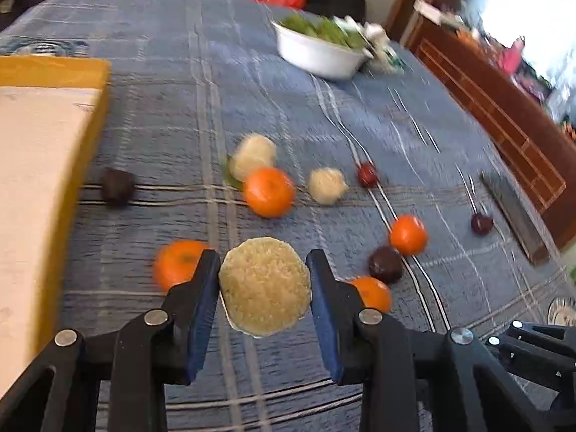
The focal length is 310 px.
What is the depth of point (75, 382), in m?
0.053
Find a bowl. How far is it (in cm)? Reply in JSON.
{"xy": [321, 58], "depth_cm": 38.0}
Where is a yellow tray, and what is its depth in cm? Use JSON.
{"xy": [48, 74], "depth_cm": 25.0}
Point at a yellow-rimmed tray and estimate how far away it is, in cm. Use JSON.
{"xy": [29, 115], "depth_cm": 23.1}
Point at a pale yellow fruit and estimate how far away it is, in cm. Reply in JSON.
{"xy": [265, 289], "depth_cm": 10.6}
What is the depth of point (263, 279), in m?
0.107
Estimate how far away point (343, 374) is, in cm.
6.6
